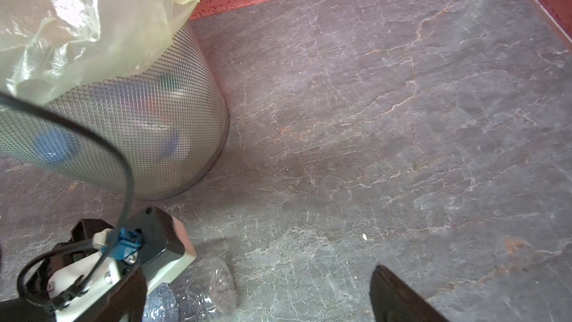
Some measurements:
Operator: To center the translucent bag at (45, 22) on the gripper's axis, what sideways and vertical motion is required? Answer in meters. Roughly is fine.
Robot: Move 0.10 meters to the left and 0.09 meters up.
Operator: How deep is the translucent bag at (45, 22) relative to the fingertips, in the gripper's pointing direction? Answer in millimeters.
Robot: 61 millimeters more.
